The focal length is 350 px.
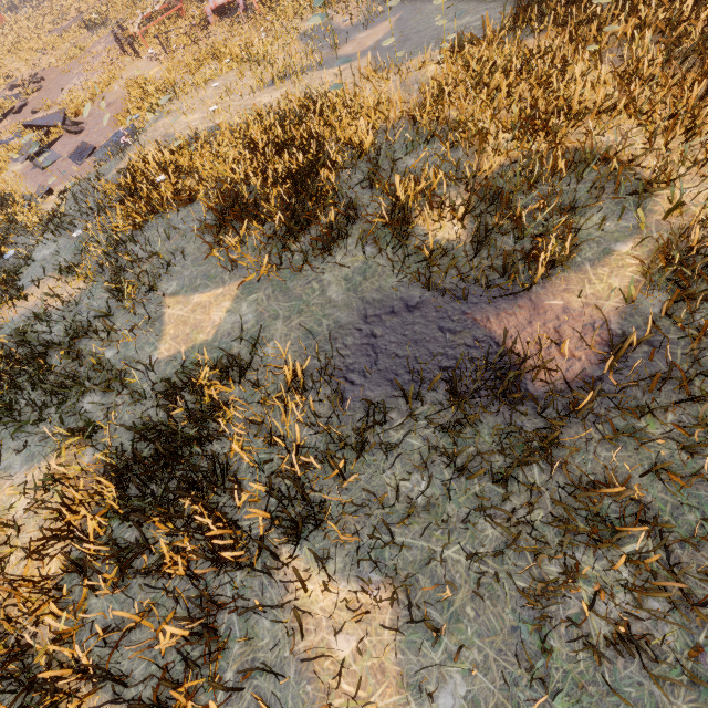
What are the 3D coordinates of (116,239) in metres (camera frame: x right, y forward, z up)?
(-4.60, 6.86, 2.22)

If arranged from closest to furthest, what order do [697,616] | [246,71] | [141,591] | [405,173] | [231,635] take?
1. [697,616]
2. [231,635]
3. [141,591]
4. [405,173]
5. [246,71]

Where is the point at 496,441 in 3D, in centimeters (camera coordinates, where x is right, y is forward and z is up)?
(135, 337, -84)

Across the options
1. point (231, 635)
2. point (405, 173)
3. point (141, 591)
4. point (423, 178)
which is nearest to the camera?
point (231, 635)

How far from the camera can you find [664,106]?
4.93 metres

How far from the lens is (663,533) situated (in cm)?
270

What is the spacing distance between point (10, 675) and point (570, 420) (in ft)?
19.0

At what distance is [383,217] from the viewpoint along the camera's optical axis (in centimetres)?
533

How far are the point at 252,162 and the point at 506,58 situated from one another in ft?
15.6

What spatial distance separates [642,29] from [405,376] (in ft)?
24.1

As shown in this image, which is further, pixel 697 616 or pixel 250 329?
pixel 250 329

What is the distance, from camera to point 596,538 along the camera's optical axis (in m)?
2.78

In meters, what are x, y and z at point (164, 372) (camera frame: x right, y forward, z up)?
(-2.43, 4.54, -0.23)

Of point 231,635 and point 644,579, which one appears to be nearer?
point 644,579

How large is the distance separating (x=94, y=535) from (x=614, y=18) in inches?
427

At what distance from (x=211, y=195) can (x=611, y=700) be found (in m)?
7.95

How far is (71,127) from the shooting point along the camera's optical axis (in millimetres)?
14641

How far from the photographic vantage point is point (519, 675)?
2.49 metres

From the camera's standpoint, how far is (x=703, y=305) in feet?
11.7

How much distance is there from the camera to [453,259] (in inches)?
181

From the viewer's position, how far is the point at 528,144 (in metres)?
5.24

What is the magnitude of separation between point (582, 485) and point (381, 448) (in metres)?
1.72
